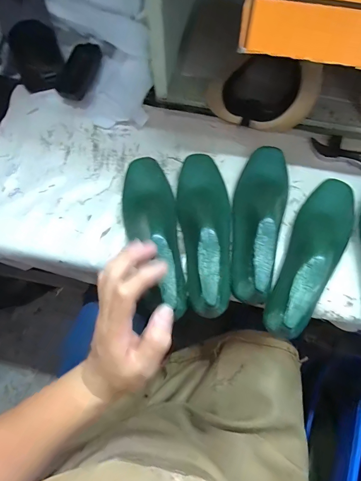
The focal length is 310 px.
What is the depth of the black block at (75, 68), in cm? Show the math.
Edges: (96, 44), (64, 98)
Real size: about 11.0 cm
Apparent size = sqrt((96 - 64)^2 + (98 - 44)^2) = 63 px
Distance from the camera = focal length * real size / apparent size = 310 * 11.0 / 63 = 54.1 cm
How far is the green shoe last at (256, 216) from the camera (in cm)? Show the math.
Edges: (271, 146), (241, 302)
Real size: about 21.8 cm
Apparent size = sqrt((271 - 241)^2 + (302 - 146)^2) = 159 px
Distance from the camera = focal length * real size / apparent size = 310 * 21.8 / 159 = 42.5 cm
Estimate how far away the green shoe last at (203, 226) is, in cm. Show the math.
Edges: (203, 154), (203, 317)
Real size: about 22.2 cm
Apparent size = 317 - 154 = 163 px
Distance from the camera = focal length * real size / apparent size = 310 * 22.2 / 163 = 42.2 cm
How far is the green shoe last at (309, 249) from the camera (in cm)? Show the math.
Edges: (342, 181), (274, 335)
Real size: about 22.2 cm
Apparent size = sqrt((342 - 274)^2 + (335 - 181)^2) = 168 px
Distance from the camera = focal length * real size / apparent size = 310 * 22.2 / 168 = 41.0 cm
